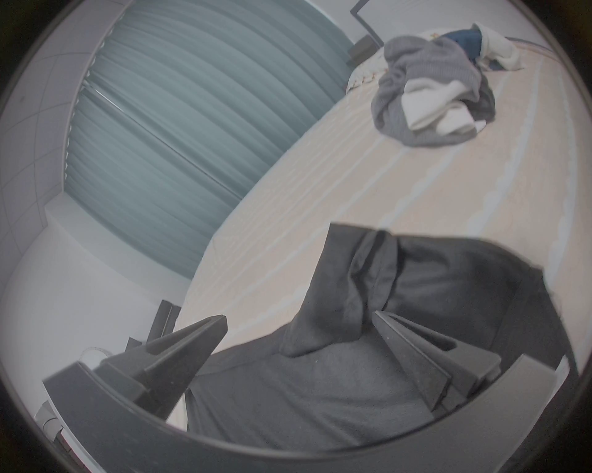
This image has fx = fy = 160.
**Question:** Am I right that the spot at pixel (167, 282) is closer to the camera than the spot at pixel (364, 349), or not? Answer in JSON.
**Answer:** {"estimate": false}

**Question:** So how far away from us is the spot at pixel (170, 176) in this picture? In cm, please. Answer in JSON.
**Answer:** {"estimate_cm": 123.5}

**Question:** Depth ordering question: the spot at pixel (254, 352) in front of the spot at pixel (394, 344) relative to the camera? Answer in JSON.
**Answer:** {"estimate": false}

